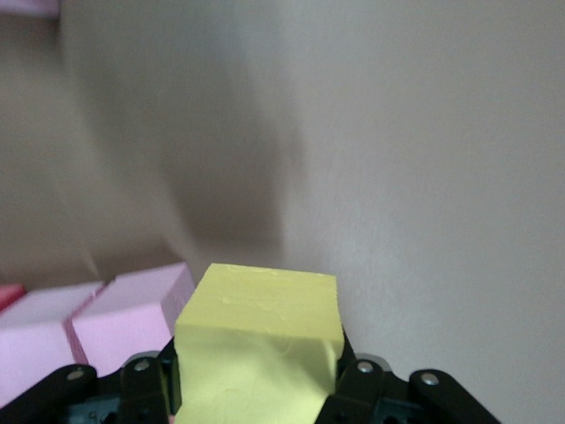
depth to the yellow block located at (264,344) (cm) ... 12.0
3D distance between point (143,234) and the yellow block located at (264,344) (cm) ... 18.3
additional distance point (143,234) beyond point (192,334) (cm) ... 14.7
z offset point (348,329) from point (268,102) (cm) ... 4.7
